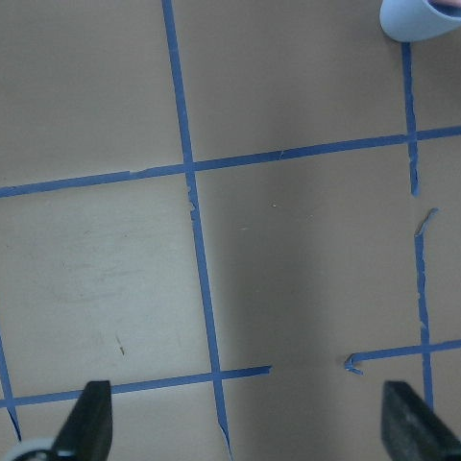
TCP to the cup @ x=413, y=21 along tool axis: 26.2 cm.
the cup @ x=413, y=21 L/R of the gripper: Right.
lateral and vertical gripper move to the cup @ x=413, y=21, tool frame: Right: 16.7 cm, then up: 21.7 cm.
